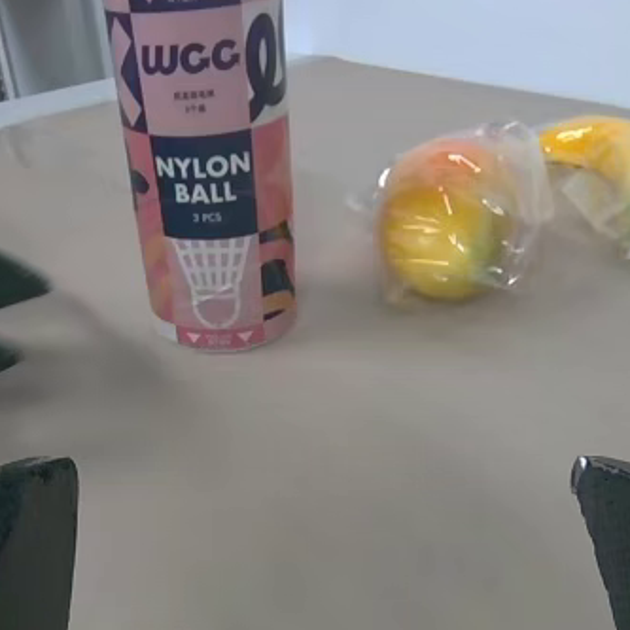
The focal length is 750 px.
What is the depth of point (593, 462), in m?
0.098
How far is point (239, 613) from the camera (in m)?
0.204
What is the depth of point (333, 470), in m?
0.253
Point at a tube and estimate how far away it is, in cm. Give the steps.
Location: (212, 150)
Endpoints: (127, 158), (290, 149)
Apparent size = √((290 - 127)² + (158 - 149)²) = 163 px
Actual size ≈ 6.5 cm
Depth = focal length · actual size / apparent size = 750 · 6.5 / 163 = 29.9 cm
